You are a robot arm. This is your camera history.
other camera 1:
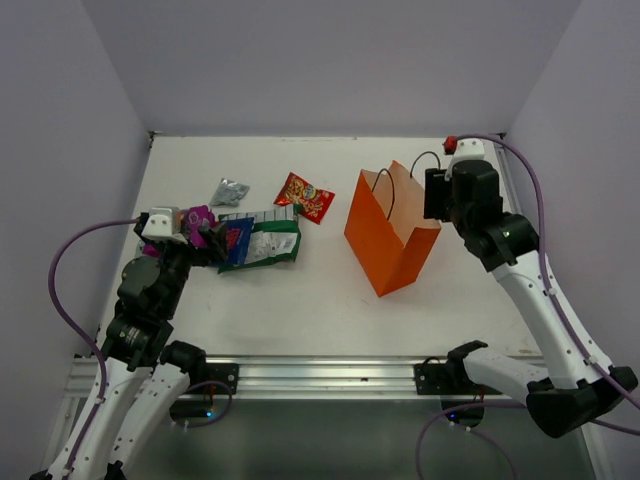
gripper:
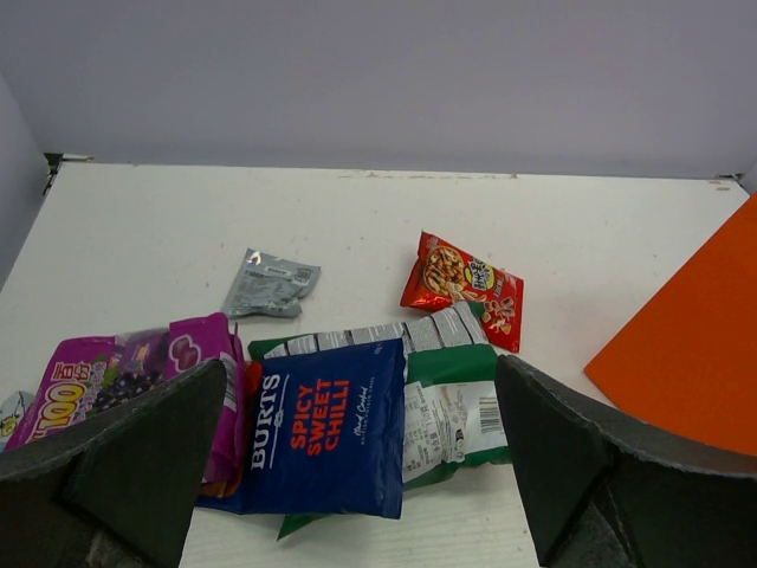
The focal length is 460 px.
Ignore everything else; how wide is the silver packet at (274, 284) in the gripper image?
8.0 centimetres
